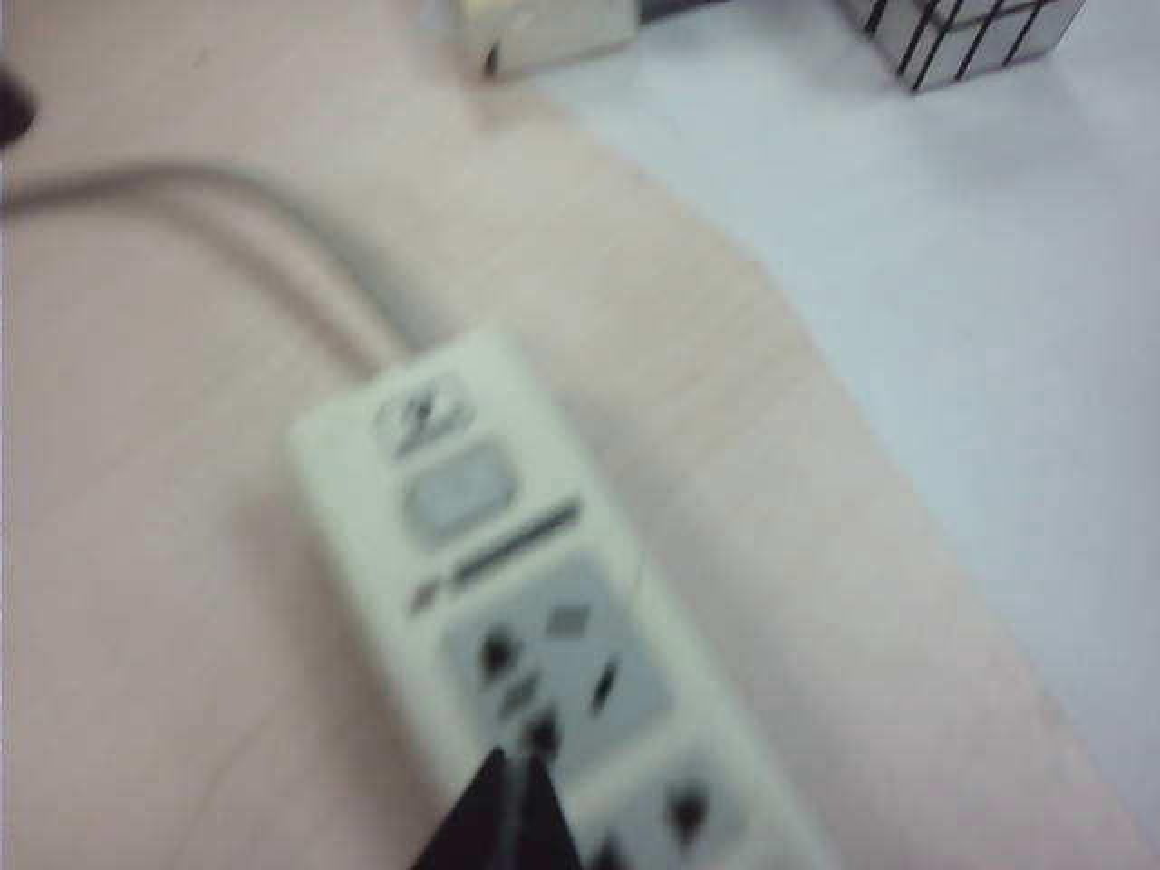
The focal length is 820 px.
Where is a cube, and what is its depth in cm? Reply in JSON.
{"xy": [936, 44], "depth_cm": 25.8}
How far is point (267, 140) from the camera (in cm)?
25.1
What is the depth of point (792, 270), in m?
0.243
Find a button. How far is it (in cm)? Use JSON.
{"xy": [464, 490], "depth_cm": 17.1}
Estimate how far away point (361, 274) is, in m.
0.233
